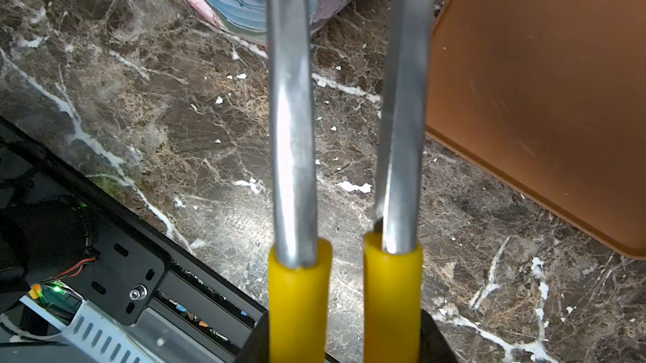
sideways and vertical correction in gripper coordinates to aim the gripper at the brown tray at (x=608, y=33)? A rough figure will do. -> right: 238 mm, up: 50 mm
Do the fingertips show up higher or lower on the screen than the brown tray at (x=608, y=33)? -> lower
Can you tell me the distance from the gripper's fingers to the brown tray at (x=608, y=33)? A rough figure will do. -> 334 mm
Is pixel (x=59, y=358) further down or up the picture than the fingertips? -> down
